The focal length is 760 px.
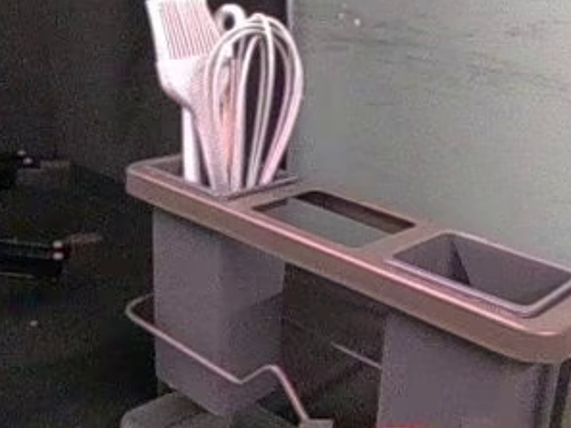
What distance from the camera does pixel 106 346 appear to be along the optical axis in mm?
539

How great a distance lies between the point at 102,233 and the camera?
0.732 m

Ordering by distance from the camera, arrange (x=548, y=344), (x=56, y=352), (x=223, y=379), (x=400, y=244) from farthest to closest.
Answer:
(x=56, y=352) → (x=223, y=379) → (x=400, y=244) → (x=548, y=344)

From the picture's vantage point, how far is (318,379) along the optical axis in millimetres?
516

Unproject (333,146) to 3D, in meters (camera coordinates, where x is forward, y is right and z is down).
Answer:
(1.035, 0.067, -0.093)

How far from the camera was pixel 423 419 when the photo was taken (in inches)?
11.67

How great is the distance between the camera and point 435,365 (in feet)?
0.938

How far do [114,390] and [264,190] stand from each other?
0.198 m

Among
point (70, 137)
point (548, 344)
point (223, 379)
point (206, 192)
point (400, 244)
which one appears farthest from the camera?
point (70, 137)

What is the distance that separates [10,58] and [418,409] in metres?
0.751

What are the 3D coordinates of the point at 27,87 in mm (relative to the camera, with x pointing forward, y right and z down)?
(919, -305, -152)

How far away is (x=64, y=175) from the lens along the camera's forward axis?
1.691 ft

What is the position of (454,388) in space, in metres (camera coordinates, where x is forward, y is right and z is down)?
(0.281, 0.063, 0.065)

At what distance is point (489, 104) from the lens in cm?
86.1

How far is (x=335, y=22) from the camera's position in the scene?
981 mm

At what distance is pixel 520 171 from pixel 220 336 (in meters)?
0.573

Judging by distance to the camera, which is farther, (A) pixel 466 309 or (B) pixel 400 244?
(B) pixel 400 244

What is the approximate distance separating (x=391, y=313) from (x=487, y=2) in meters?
0.631

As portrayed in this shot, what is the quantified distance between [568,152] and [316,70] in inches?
14.44

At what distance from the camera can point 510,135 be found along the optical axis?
2.791 feet

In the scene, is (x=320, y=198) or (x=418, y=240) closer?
(x=418, y=240)

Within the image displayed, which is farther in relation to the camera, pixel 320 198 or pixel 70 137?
pixel 70 137
